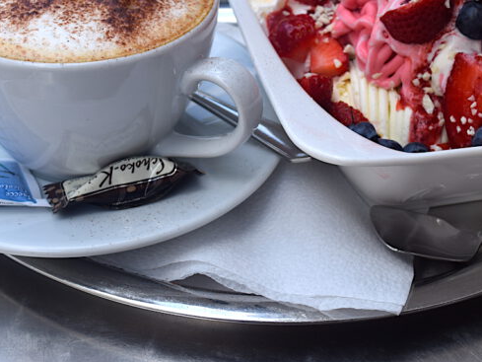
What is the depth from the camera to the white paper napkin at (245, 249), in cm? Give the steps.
Opposite edges: (106, 257), (400, 312)
Real size parallel to the image plane ≈ 10.1 cm
Size in pixels = sqrt((400 - 106)^2 + (312 - 257)^2) = 299 px
Focal length ≈ 1310 px
Distance = focal length * real size / size in pixels = 1310 * 10.1 / 299 = 44.3 cm
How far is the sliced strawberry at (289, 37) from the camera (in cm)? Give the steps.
Opposite edges: (268, 35), (316, 35)
Real size parallel to the image plane ≈ 1.9 cm
Size in pixels = 316 - 268 = 48 px
Distance = focal length * real size / size in pixels = 1310 * 1.9 / 48 = 51.9 cm
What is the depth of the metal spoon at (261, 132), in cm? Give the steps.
Opposite edges: (196, 91), (310, 160)
Real size parallel to the image plane ≈ 5.0 cm
Size in pixels = sqrt((310 - 196)^2 + (160 - 91)^2) = 133 px
Distance = focal length * real size / size in pixels = 1310 * 5.0 / 133 = 49.2 cm
